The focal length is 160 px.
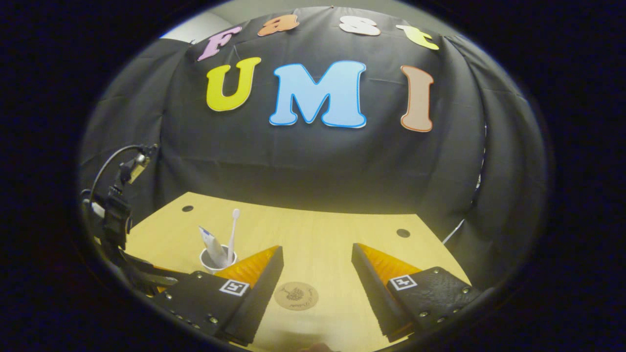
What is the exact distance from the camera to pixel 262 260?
10.9 centimetres

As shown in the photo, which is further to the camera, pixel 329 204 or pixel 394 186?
pixel 329 204

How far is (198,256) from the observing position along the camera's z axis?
28.5cm

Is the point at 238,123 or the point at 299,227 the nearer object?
the point at 299,227

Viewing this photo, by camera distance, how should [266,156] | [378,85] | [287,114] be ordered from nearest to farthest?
[378,85]
[287,114]
[266,156]

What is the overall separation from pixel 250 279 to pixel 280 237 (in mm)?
385

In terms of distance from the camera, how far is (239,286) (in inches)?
2.48

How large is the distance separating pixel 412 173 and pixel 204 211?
0.820 metres

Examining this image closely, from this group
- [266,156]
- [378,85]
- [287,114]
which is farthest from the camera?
[266,156]

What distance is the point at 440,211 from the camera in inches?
20.10

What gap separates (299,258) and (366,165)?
0.407 m

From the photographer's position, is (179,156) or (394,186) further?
(179,156)

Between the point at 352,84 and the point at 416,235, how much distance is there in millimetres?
634

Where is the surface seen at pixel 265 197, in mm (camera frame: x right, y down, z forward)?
(-210, 86, 666)

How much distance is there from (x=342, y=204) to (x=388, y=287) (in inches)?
21.74

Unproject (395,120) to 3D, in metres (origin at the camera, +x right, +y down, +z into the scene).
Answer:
(0.279, -0.231, 0.447)

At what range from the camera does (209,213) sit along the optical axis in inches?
19.40

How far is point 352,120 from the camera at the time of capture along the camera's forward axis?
47.7 cm

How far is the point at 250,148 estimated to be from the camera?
599 mm

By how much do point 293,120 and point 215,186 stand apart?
1.747ft

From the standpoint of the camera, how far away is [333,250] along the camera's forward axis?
0.402 meters

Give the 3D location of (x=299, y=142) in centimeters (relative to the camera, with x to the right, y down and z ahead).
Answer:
(-5.1, -15.7, 54.9)

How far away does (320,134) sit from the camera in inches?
20.61
